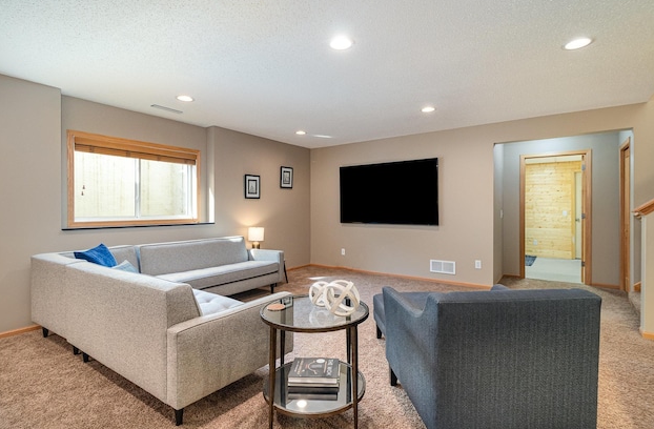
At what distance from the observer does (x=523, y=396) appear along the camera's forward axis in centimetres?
138

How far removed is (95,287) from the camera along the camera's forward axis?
6.94 feet

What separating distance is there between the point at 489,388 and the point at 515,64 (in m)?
2.43

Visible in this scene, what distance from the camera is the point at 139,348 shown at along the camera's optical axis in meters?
1.81

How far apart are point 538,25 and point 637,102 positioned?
8.50ft

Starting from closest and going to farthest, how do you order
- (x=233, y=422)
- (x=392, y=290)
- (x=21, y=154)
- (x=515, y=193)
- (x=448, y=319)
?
(x=448, y=319)
(x=233, y=422)
(x=392, y=290)
(x=21, y=154)
(x=515, y=193)

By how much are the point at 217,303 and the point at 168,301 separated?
34.6 inches

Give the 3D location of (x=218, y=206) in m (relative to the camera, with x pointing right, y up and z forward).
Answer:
(-1.57, 0.11, 4.66)

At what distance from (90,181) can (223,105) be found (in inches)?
68.2

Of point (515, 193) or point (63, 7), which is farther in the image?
point (515, 193)

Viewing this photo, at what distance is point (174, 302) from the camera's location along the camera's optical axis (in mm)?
1701

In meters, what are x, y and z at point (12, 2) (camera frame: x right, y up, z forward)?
(-1.78, 1.20, 1.83)

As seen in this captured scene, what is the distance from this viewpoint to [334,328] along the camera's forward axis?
1571 mm

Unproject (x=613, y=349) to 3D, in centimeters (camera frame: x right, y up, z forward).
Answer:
(235, -111, 266)

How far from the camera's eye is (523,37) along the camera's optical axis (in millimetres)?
2176

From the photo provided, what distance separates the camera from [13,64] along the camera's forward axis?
8.64 feet

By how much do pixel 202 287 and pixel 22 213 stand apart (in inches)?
68.4

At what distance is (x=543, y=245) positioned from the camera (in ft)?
25.6

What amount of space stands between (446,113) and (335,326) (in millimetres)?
3279

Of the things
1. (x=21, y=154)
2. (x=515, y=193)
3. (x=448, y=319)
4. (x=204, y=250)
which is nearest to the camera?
(x=448, y=319)

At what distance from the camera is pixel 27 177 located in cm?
301

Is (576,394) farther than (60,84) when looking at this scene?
No

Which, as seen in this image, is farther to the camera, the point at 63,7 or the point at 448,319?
the point at 63,7
